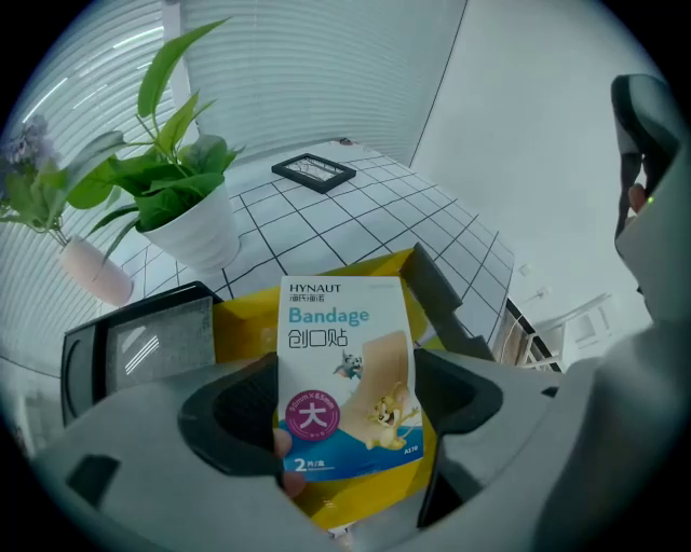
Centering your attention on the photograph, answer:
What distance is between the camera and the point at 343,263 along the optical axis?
0.692 feet

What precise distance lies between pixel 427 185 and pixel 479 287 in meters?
0.29

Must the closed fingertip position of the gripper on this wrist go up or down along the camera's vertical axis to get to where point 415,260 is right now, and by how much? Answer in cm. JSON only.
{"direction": "up", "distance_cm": 7.1}

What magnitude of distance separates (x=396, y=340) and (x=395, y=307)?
0.02m

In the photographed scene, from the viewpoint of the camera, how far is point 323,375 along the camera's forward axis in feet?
0.28

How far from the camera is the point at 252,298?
0.13 m

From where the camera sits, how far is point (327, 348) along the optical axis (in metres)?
0.09

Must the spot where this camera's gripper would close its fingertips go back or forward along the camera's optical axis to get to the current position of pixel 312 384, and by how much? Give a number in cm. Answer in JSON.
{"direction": "back", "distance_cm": 2.6}

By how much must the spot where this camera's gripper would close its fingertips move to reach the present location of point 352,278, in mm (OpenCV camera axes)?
(-4, -52, 2)

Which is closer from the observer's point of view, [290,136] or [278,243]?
[278,243]

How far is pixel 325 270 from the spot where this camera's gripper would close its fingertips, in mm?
116

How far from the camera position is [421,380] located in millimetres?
81

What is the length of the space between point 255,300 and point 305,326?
64 mm

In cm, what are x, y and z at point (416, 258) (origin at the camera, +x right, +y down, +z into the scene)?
(7.8, -2.0, 17.5)

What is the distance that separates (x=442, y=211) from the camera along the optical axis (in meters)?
0.31

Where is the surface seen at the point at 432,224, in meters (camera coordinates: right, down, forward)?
(0.162, -0.097, 0.280)

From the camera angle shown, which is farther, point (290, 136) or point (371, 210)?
point (290, 136)

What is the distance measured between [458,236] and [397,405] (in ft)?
1.01

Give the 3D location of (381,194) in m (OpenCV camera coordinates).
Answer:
(0.071, -0.167, 0.308)

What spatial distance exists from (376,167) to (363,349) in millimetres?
438

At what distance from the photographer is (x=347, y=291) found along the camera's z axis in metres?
0.11

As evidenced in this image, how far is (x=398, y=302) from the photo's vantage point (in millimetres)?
110

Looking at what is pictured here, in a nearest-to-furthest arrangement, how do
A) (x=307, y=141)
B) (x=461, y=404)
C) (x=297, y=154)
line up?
(x=461, y=404), (x=297, y=154), (x=307, y=141)

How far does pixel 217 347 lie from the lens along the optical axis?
13.0cm

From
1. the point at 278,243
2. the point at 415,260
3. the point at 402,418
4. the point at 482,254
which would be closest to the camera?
the point at 402,418

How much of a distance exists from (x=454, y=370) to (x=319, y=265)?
0.577ft

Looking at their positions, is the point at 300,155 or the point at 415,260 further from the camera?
the point at 300,155
